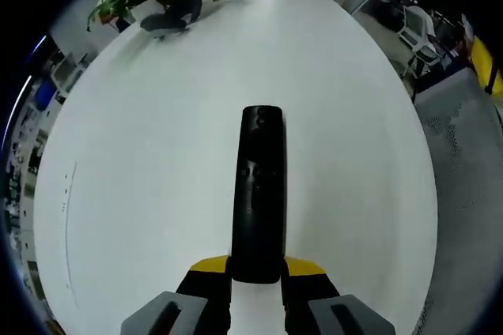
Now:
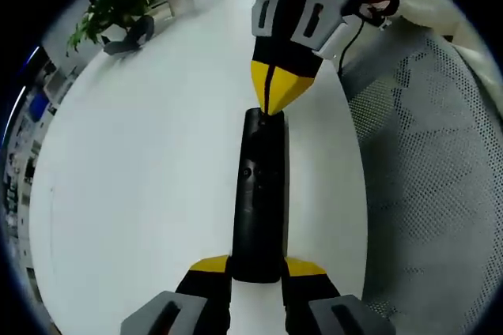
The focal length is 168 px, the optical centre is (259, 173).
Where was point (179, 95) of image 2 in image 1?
[288, 94]
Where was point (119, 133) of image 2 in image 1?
[198, 126]
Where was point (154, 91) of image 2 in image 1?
[244, 80]
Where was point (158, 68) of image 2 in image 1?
[234, 53]
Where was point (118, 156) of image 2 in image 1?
[205, 159]
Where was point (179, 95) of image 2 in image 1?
[287, 93]
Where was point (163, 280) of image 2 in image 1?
hidden
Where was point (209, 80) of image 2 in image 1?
[319, 85]
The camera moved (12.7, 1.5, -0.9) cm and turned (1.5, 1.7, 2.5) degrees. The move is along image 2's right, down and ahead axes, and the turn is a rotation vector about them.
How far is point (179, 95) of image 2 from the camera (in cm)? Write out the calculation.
Same point in image 1: (287, 93)
Lens distortion: too large to triangulate
Estimated depth ≈ 18.2 cm
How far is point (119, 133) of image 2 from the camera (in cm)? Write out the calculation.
Same point in image 1: (198, 126)
Lens distortion: too large to triangulate
Estimated depth ≈ 17.0 cm
